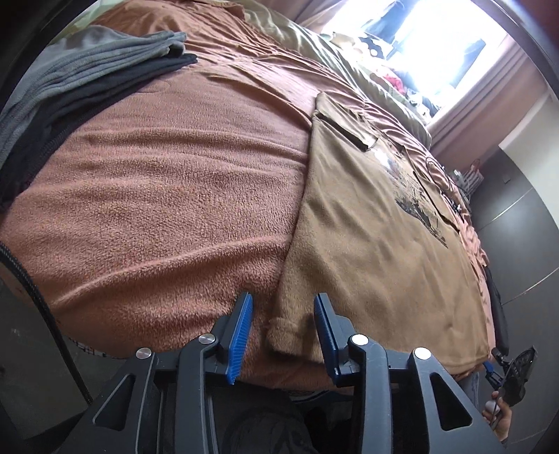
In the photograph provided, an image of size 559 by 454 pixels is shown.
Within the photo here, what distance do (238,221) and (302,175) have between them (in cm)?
10.4

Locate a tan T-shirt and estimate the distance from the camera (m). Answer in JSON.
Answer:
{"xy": [377, 244], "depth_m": 0.196}

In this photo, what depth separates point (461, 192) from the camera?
1.33 m

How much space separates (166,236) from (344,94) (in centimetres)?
76.9

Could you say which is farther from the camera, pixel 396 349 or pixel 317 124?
pixel 317 124

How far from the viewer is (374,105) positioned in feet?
2.27

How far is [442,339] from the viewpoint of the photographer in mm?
182

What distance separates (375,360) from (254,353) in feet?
0.21

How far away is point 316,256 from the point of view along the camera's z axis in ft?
0.46

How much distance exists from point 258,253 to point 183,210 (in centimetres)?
5.4

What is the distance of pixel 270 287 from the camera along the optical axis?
4.82 inches

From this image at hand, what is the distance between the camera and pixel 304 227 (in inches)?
5.95

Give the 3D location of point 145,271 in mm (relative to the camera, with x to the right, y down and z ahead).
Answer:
(-64, 14, 88)

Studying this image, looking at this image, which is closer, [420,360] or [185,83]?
[420,360]

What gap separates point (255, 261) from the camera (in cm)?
12.6

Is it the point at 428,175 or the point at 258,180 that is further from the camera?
the point at 428,175

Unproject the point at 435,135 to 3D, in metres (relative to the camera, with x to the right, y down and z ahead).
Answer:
(1.310, -0.897, 1.288)

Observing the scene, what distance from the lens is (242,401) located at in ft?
0.38
